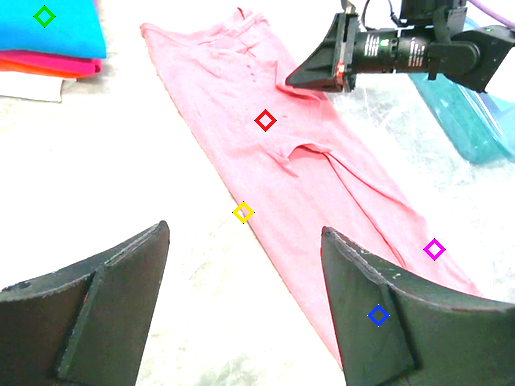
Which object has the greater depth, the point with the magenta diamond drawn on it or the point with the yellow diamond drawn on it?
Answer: the point with the magenta diamond drawn on it
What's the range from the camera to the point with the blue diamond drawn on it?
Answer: 0.079 m
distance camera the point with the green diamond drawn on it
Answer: 0.313 m
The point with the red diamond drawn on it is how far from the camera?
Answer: 0.482 m
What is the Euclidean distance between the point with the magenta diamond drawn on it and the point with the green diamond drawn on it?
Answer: 0.610 m
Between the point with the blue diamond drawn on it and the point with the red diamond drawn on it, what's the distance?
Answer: 0.428 m
